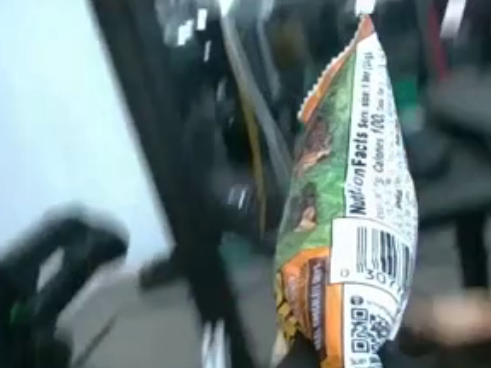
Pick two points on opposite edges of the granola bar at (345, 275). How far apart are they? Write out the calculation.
True span ≈ 2.6 cm
Endpoints: (276, 266), (409, 284)
Span in the image = √((409 − 276)² + (284 − 266)²) = 134 px
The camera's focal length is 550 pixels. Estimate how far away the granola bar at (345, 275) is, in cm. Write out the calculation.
Depth = focal length × true span ÷ span in the image = 550 × 2.6 ÷ 134 = 10.7 cm
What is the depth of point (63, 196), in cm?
294.4
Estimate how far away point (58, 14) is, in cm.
276.8
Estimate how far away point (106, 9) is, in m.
0.436
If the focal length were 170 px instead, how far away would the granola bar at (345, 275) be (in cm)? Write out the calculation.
Depth = focal length × true span ÷ span in the image = 170 × 2.6 ÷ 134 = 3.3 cm
